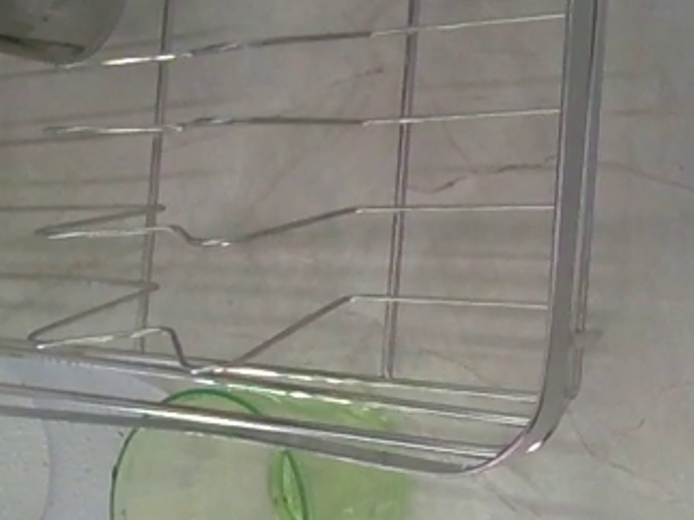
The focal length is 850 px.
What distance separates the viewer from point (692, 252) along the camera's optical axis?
25.6cm

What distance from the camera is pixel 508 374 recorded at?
0.28 m

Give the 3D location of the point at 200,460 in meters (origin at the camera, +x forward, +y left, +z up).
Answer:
(0.346, 0.059, -0.082)

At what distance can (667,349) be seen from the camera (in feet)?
0.84

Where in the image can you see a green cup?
[226,516]

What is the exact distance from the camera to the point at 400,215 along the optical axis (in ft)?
1.01

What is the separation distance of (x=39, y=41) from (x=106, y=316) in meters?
0.12

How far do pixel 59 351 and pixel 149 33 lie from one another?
0.485 feet

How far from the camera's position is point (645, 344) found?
260 mm

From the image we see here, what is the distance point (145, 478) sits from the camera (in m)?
0.27

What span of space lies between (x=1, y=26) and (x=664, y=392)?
28.6cm

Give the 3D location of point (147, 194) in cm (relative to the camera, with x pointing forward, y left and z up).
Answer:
(37.3, 8.6, 2.8)

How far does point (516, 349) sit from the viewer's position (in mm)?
282

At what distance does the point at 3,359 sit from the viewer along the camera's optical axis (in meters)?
0.41

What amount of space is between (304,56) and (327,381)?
0.419 feet

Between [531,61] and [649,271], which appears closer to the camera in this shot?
[649,271]

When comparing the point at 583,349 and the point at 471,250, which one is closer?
the point at 583,349

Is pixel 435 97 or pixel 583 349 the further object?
pixel 435 97
